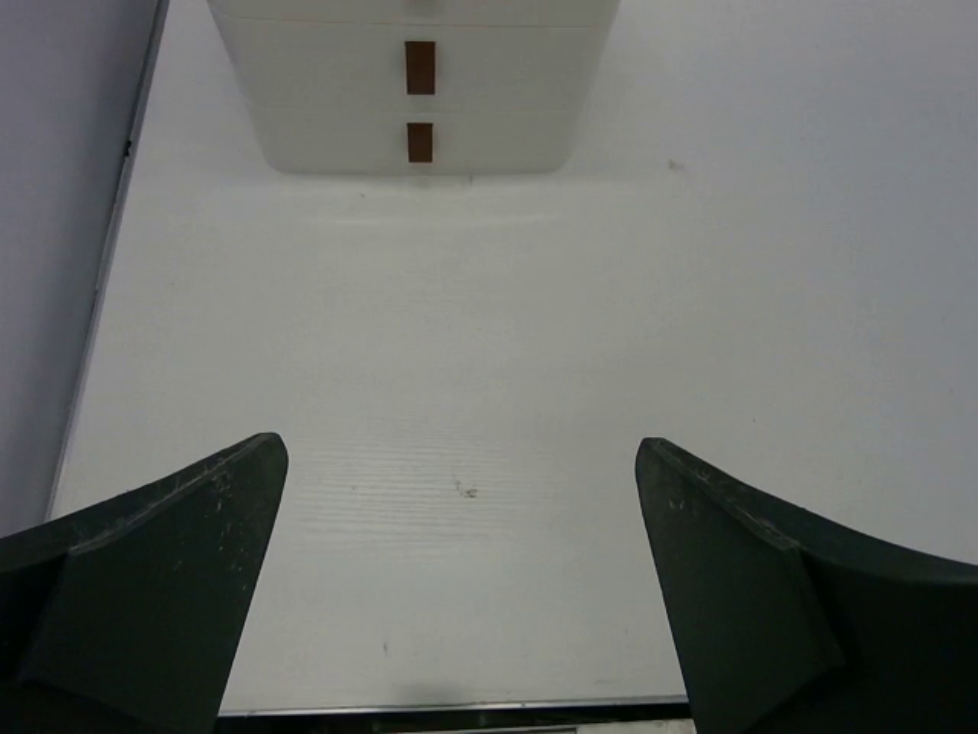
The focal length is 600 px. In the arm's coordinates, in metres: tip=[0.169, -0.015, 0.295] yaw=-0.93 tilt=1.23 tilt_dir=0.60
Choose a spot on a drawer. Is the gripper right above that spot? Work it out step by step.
Drawer: pixel (294, 64)
Spot straight below the gripper: (436, 539)
Gap right in the image: about -0.109 m
Gap up in the image: about 0.299 m
Image right, in the arm's axes = (cos(yaw), sin(yaw)) = (cos(-0.93), sin(-0.93)) = (0.598, -0.802)
Image up, in the arm's axes = (-sin(yaw), cos(yaw)) = (0.802, 0.598)
Move = gap right * image right + gap up * image up = -0.109 * (0.598, -0.802) + 0.299 * (0.802, 0.598) = (0.175, 0.266) m
Target = tip + move = (0.169, -0.015) + (0.175, 0.266) = (0.344, 0.251) m
Distance to move = sqrt(0.175^2 + 0.266^2) = 0.318 m
Lined up (within 0.02 m)? 0.318 >= 0.02, so no
